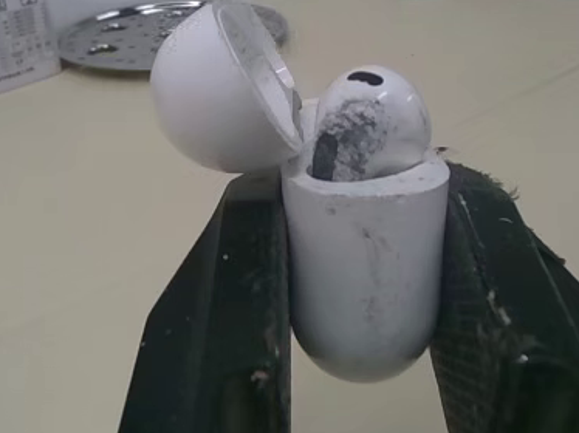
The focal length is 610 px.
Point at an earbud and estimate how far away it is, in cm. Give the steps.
Location: (373, 121)
Edges: (316, 119), (431, 132)
Span in pixels = sqrt((431 - 316)^2 + (132 - 119)^2) = 116 px
True span: about 1.5 cm
Depth = focal length * true span / span in pixels = 610 * 1.5 / 116 = 7.9 cm
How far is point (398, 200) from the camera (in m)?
0.069
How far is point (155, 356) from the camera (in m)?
0.061
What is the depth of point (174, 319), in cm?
6.3
